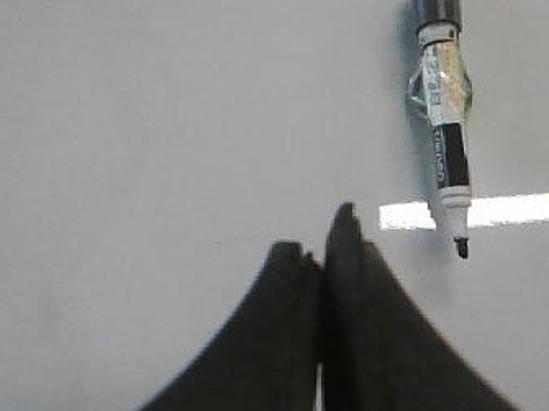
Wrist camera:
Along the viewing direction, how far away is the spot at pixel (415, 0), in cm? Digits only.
36.4
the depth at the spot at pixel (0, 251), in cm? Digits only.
38.4
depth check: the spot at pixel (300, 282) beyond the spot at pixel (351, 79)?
No.
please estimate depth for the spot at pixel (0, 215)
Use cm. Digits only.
38.6
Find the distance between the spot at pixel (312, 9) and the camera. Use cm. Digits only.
38.6
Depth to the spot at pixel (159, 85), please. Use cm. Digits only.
38.7
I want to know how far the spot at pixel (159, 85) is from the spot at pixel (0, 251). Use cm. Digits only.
10.4
